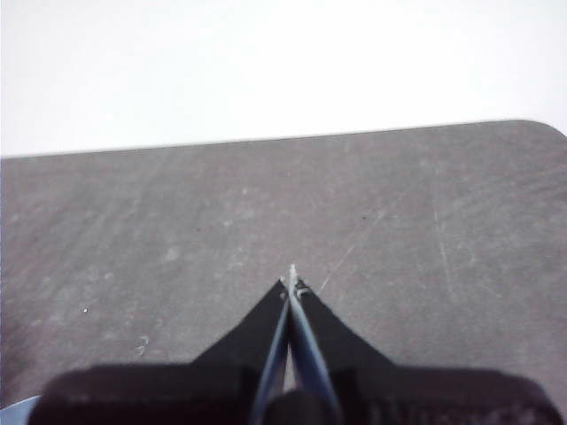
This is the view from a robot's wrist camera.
**Please report the distance between the lens and the surface at 47,299.**
Relative to the camera, the surface at 47,299 sits at a depth of 17.6 in.

**Camera-to-surface at 237,93 range?**
Seen from the camera, the surface at 237,93 lies at a depth of 28.8 in.

**I'd like the distance from the camera to the surface at 407,19.**
The distance from the camera to the surface at 407,19 is 26.3 in.

**Need the farther of the surface at 274,27 and the surface at 510,300 from the camera.**
Depth comparison of the surface at 274,27 and the surface at 510,300: the farther is the surface at 274,27.

